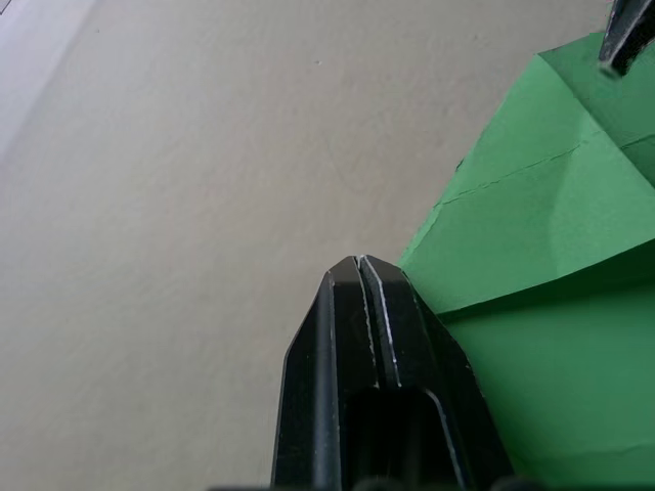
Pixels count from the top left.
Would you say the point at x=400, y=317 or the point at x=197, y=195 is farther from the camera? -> the point at x=197, y=195
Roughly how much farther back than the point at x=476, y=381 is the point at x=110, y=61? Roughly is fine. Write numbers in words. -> ten centimetres
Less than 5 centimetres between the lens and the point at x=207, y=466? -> no
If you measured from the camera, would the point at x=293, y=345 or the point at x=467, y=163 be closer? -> the point at x=293, y=345
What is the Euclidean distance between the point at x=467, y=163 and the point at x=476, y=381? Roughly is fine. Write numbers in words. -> six centimetres
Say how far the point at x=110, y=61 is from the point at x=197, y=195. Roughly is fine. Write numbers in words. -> eight centimetres
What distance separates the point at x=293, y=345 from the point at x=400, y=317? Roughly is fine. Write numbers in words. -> two centimetres
